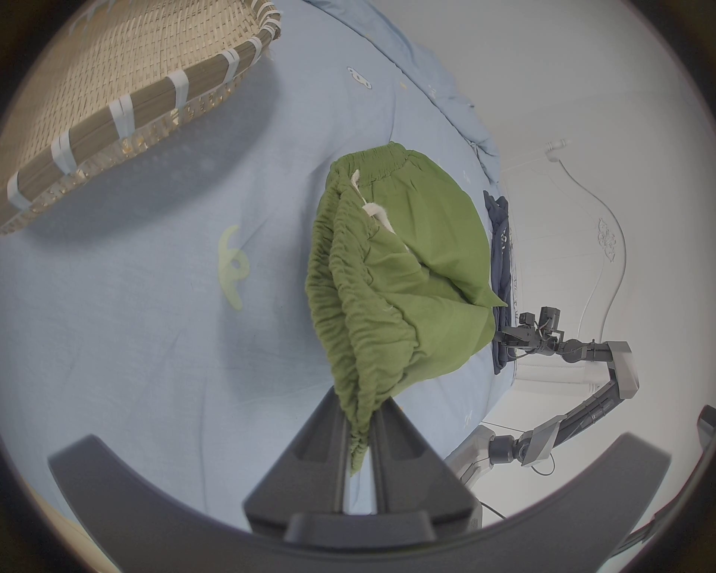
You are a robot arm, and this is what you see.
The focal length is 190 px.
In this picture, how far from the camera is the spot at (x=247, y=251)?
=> The camera is 11.7 centimetres from the spot at (x=247, y=251).
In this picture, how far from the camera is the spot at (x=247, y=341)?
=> The camera is 11.3 centimetres from the spot at (x=247, y=341).
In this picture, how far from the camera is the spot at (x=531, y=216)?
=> The camera is 84.0 centimetres from the spot at (x=531, y=216).
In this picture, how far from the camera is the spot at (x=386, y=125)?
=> The camera is 23.6 centimetres from the spot at (x=386, y=125).
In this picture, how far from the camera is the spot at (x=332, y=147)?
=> The camera is 16.8 centimetres from the spot at (x=332, y=147).
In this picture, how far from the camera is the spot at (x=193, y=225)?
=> The camera is 9.4 centimetres from the spot at (x=193, y=225).
